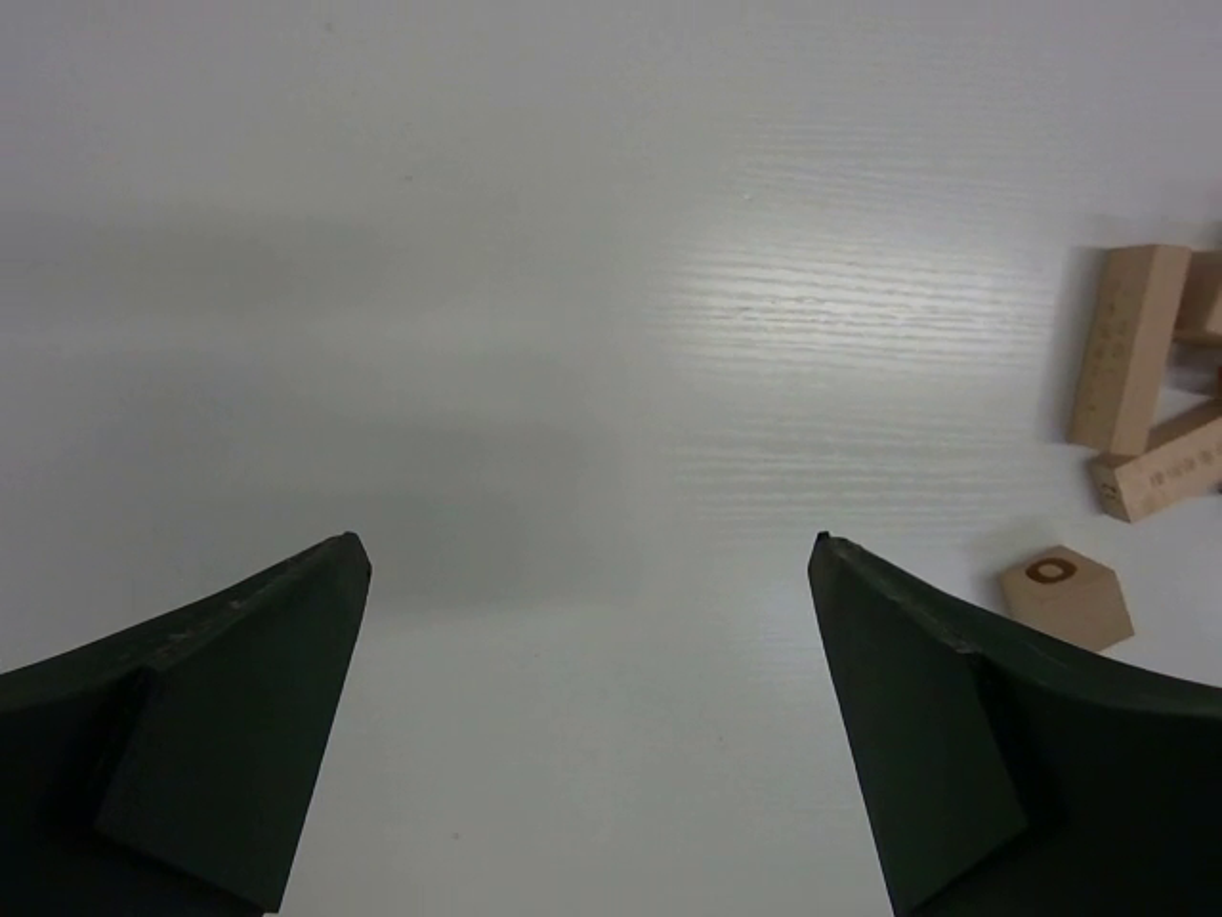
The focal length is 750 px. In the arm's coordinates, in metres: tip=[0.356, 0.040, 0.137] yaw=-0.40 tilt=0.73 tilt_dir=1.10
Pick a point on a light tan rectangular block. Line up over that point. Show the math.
Light tan rectangular block: pixel (1180, 467)
Where the gripper would land: (575, 459)
Error right in the image ~ 0.232 m
Error up in the image ~ -0.005 m
Image right, in the arm's axes = (cos(yaw), sin(yaw)) = (cos(-0.40), sin(-0.40)) = (0.921, -0.389)
Image up, in the arm's axes = (-sin(yaw), cos(yaw)) = (0.389, 0.921)
Move = error right * image right + error up * image up = 0.232 * (0.921, -0.389) + (-0.005) * (0.389, 0.921) = (0.212, -0.095) m
New position = tip + move = (0.356, 0.040) + (0.212, -0.095) = (0.568, -0.055) m
Distance to move = sqrt(0.212**2 + (-0.095)**2) = 0.232 m
Lined up before the move (within 0.02 m)? 0.232 >= 0.02, so no
